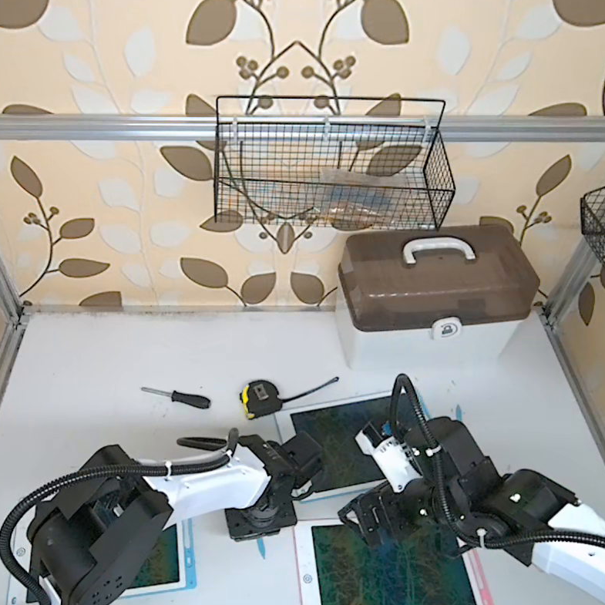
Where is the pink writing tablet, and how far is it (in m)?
(412, 583), 0.865 m
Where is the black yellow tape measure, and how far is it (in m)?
(260, 397), 1.048 m
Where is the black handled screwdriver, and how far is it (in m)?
(201, 402), 1.061 m
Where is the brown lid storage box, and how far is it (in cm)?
(408, 305), 109.2 cm
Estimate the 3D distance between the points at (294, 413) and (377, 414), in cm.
15.4
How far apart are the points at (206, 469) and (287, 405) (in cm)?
49.6
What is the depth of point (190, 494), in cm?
55.4
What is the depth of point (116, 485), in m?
0.542
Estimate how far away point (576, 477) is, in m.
0.974
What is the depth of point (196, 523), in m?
0.929
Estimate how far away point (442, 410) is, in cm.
106.7
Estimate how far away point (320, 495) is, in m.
0.959
